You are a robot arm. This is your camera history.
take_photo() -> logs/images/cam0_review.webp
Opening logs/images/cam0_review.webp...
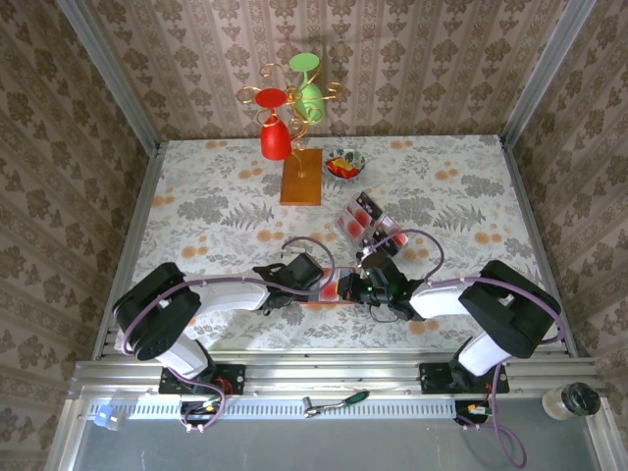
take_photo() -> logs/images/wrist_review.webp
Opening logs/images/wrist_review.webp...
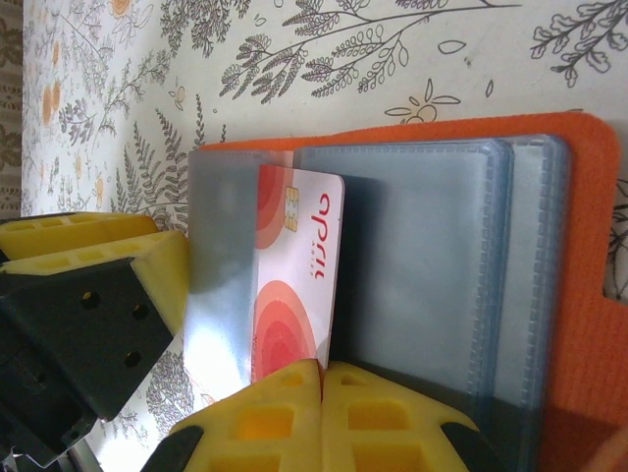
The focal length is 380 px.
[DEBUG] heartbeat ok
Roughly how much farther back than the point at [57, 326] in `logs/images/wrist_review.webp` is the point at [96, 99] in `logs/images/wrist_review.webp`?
approx. 0.156 meters

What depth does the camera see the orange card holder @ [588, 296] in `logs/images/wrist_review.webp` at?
approx. 0.064 meters

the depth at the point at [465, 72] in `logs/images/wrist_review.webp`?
approx. 0.084 meters

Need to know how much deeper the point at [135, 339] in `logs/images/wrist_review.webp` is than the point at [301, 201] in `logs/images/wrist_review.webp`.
approx. 0.036 meters

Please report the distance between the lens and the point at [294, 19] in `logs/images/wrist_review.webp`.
approx. 0.123 meters

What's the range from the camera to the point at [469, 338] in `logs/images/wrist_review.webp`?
approx. 0.071 meters

